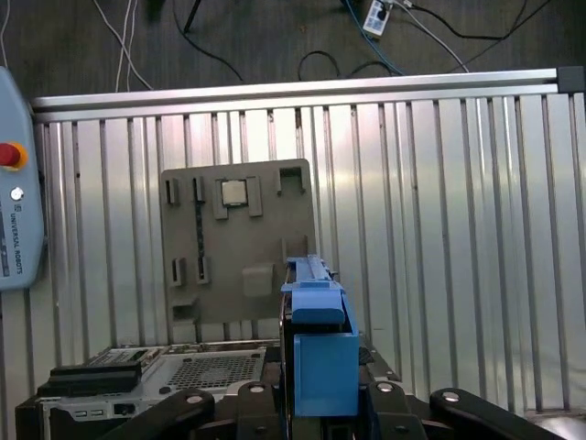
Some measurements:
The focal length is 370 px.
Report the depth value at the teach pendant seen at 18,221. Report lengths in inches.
Somewhere near 18.6 in.
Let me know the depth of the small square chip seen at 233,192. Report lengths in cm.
It's 49.8 cm away.
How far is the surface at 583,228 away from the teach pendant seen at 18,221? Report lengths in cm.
About 78.6 cm, straight-line.
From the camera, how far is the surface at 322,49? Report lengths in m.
Approximately 1.371 m.
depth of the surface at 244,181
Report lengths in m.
About 0.504 m.
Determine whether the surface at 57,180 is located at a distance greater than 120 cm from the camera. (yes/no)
No
